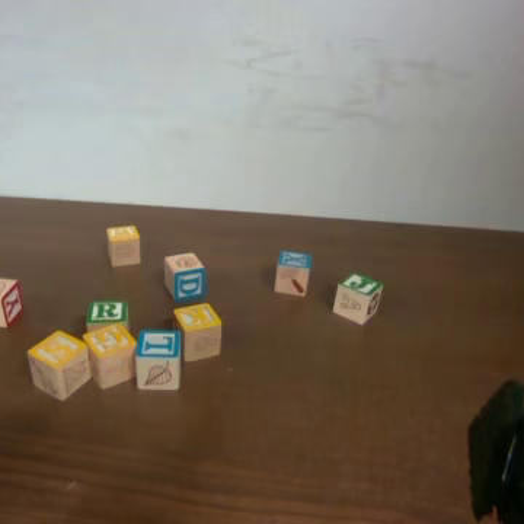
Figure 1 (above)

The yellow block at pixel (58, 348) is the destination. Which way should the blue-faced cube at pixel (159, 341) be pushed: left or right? left
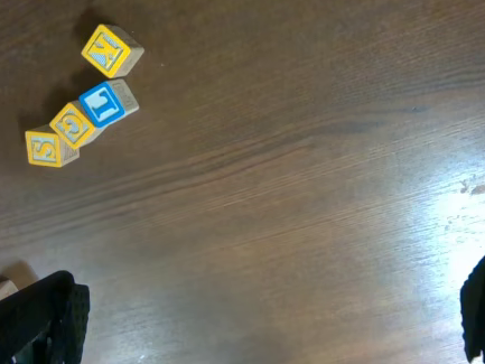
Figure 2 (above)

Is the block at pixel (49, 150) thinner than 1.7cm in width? nope
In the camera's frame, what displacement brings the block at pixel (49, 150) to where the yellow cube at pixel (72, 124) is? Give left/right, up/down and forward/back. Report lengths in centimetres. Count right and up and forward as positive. (2.5, 2.2, -1.0)
